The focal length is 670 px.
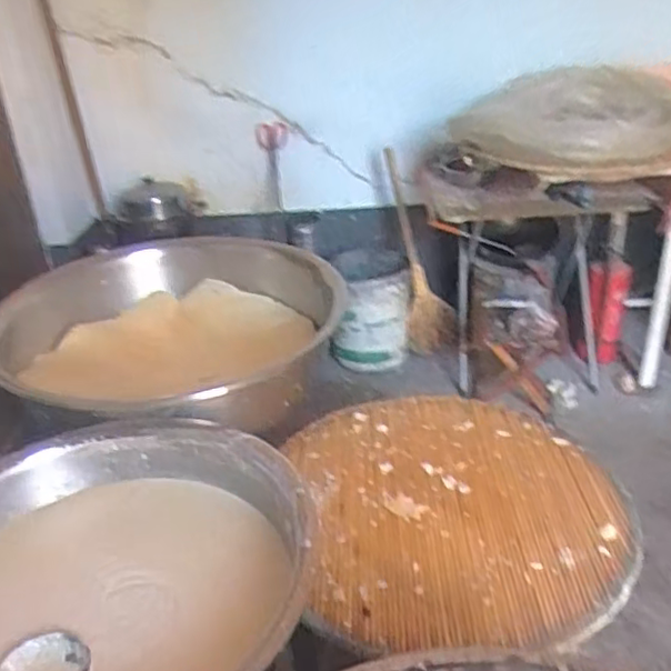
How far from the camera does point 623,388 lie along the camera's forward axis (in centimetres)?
232.1

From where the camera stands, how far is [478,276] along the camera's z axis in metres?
2.29

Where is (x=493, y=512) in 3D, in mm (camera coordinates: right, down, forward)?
(248, 278, 1058)

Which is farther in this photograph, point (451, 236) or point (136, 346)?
point (451, 236)

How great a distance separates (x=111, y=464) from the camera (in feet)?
3.40

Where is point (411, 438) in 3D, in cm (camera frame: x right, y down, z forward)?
(13.9, 18.8, 123.3)

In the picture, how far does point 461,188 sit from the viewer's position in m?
2.20

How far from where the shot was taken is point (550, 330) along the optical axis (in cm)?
201.0

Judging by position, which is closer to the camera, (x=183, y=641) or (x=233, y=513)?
(x=183, y=641)

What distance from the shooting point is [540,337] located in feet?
6.63

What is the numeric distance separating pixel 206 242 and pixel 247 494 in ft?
2.60

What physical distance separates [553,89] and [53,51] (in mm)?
1680

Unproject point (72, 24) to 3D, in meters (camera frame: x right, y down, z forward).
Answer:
(-0.857, -1.010, 2.203)

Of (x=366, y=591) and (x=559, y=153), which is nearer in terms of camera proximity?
(x=366, y=591)

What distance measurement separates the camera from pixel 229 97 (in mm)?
2431

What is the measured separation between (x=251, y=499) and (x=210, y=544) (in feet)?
0.30

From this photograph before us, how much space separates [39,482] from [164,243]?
0.74 meters

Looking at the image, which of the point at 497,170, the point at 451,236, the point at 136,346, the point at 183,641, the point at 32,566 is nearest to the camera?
the point at 183,641

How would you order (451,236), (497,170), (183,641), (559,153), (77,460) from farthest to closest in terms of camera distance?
(451,236) > (497,170) > (559,153) > (77,460) > (183,641)

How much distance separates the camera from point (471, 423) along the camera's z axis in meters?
1.26

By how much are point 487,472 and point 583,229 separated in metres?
1.35

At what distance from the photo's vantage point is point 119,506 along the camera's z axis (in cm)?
100.5

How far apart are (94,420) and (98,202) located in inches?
59.66
